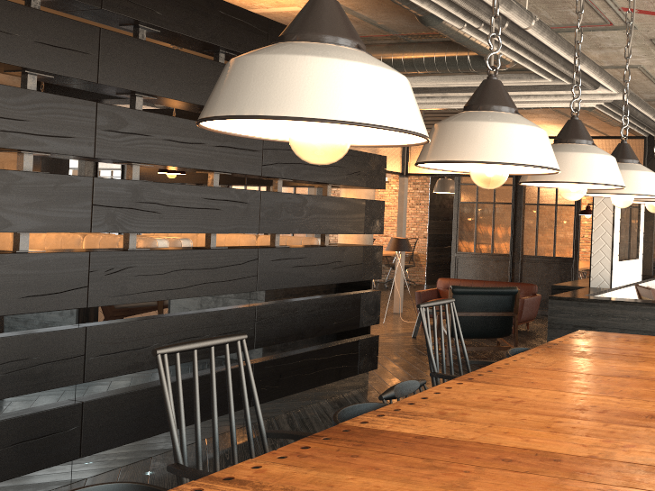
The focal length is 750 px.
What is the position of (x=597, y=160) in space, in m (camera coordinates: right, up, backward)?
(0.82, 0.27, -2.24)

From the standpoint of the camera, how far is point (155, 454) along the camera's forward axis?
498cm

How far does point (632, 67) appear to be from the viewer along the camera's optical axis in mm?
7089

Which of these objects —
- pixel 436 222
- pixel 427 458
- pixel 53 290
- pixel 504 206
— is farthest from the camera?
pixel 436 222

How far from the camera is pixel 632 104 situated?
277 inches

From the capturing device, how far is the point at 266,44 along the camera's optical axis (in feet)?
17.7

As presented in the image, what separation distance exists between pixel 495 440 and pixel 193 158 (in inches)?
128

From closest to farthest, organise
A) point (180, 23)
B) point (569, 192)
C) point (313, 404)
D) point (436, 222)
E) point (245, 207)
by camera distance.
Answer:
point (569, 192)
point (180, 23)
point (245, 207)
point (313, 404)
point (436, 222)

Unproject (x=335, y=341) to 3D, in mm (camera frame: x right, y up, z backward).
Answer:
(82, -765, -6305)

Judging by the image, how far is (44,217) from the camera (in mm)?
4282

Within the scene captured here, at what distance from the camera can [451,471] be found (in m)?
1.93

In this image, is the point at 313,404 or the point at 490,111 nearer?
the point at 490,111

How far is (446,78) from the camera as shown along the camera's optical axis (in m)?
6.98

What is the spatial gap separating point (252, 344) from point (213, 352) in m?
2.90

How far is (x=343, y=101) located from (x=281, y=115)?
0.29 feet

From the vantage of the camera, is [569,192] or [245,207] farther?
[245,207]

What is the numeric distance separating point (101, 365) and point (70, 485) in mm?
611

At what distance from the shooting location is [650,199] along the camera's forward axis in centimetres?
330

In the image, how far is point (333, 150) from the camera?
1.27 meters

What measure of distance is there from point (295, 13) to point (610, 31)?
8.57 ft

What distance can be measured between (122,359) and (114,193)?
0.90m

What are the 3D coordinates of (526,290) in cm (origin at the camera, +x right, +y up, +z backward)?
(259, -63, -992)

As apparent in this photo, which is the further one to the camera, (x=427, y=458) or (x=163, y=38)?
(x=163, y=38)
